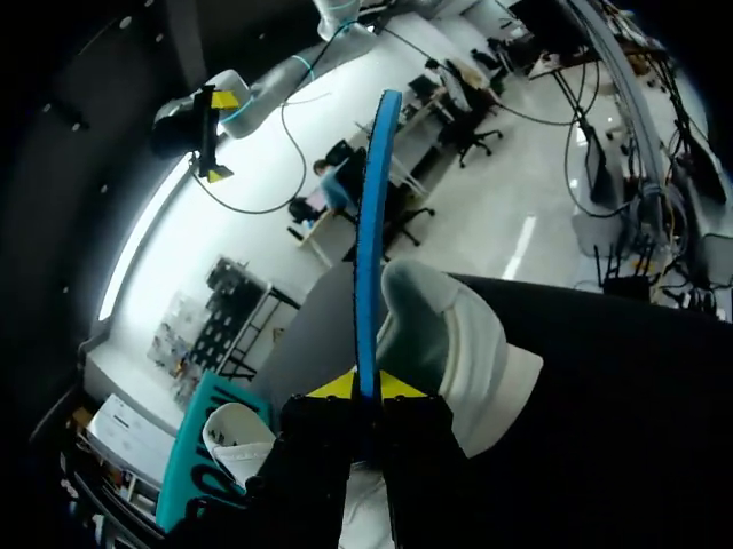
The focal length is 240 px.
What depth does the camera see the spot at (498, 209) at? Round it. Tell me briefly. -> 1.5 m or so.
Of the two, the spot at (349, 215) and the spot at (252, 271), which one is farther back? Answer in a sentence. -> The spot at (252, 271) is further.
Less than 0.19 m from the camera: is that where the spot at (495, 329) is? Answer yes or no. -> yes
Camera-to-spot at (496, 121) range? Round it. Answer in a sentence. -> It's roughly 2.4 m from the lens.
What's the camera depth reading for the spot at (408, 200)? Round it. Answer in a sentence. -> It's roughly 3.0 m from the lens.
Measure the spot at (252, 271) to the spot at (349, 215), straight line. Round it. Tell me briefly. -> Somewhere around 1.4 m.
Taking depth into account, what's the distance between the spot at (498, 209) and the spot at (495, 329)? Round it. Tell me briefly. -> Roughly 1.7 m.
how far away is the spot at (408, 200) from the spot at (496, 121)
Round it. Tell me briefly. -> Looks like 1.8 m.
